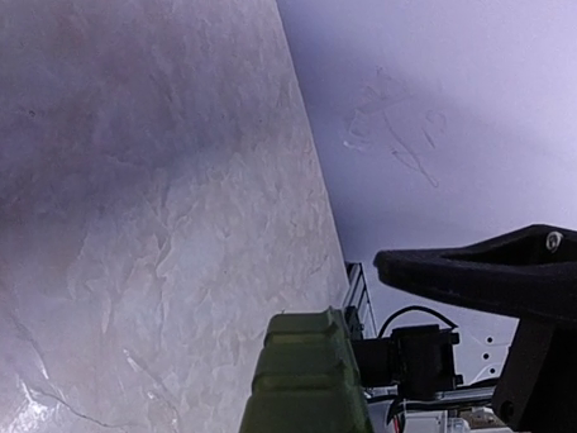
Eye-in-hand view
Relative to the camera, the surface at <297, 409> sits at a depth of 7.5 centimetres.
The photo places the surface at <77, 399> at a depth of 17.6 centimetres.
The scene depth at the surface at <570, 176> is 58.5 centimetres.
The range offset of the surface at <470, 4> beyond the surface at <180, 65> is 23.4 centimetres.
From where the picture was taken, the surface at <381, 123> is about 64.0 centimetres away.
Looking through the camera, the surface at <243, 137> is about 39.3 centimetres away.
